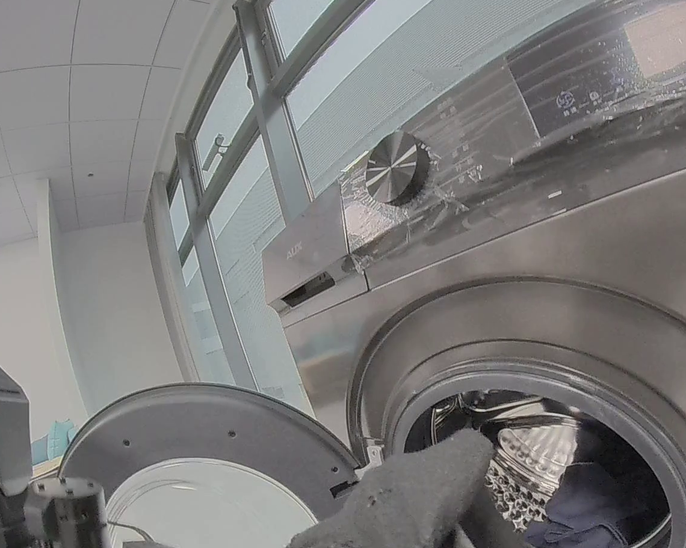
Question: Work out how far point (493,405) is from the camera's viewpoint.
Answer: about 52.5 cm

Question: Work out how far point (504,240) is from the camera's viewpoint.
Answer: about 19.4 cm

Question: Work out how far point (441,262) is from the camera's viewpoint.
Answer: about 23.5 cm

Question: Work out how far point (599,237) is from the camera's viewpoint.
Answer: about 14.6 cm

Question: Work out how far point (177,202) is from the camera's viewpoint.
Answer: about 336.8 cm

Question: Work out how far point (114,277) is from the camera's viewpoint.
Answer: about 344.5 cm

